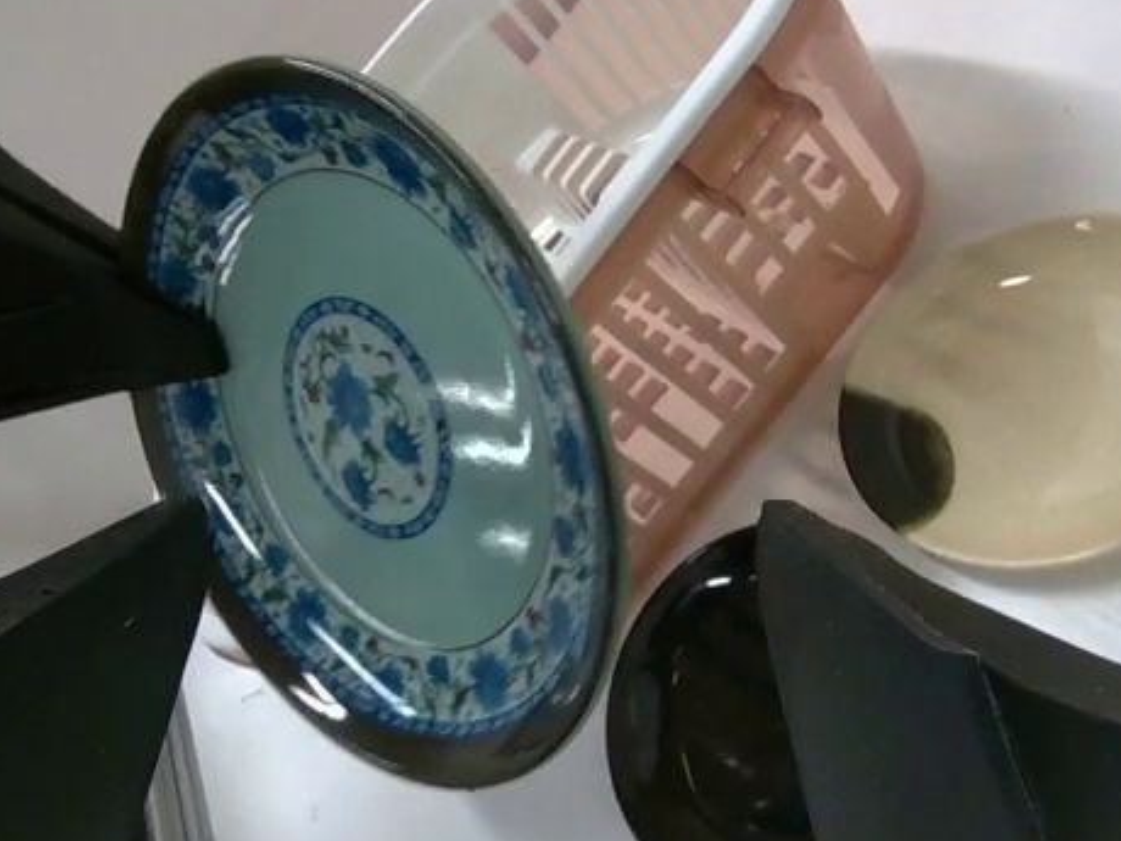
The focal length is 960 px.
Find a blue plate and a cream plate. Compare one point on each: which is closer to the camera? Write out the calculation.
Blue plate: at (393, 457), depth ≈ 20.0 cm
Cream plate: at (1056, 391), depth ≈ 36.6 cm
Comparison: 20.0 < 36.6
Answer: blue plate
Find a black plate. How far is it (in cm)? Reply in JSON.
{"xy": [703, 766], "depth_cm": 38.3}
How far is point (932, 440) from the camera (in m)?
0.390
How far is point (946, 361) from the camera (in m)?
0.405
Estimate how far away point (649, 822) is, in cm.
37.9
